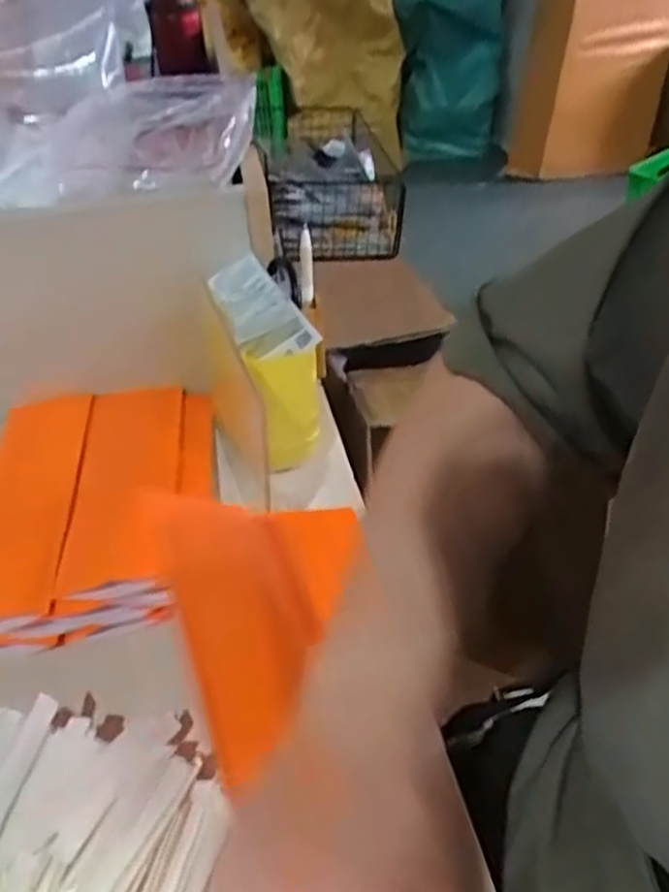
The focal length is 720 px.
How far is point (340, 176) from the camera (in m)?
0.81
